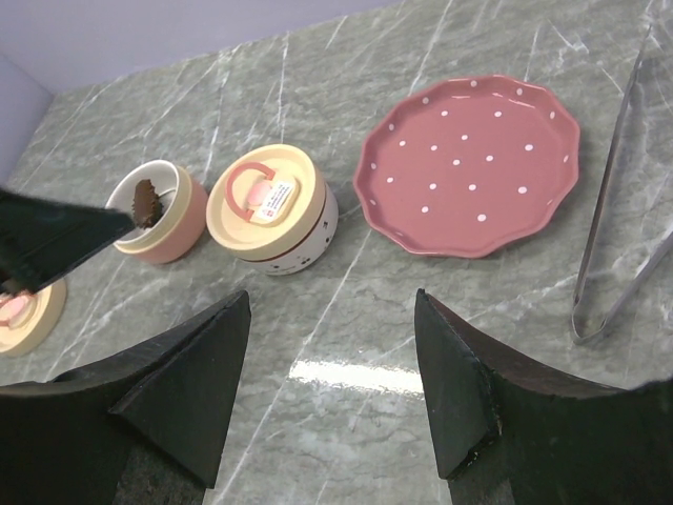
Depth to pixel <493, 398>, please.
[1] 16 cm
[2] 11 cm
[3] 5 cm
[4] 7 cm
[4]
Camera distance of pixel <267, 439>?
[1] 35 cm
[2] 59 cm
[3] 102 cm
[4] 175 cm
[1]
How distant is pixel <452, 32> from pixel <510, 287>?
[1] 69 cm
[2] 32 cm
[2]
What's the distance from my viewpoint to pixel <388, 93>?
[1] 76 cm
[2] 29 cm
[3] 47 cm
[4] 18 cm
[3]
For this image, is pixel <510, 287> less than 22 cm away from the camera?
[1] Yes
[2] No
[2]
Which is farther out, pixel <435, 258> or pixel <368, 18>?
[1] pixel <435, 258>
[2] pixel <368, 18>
[2]
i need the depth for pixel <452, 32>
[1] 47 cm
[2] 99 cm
[1]
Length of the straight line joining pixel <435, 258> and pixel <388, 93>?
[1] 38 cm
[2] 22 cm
[2]
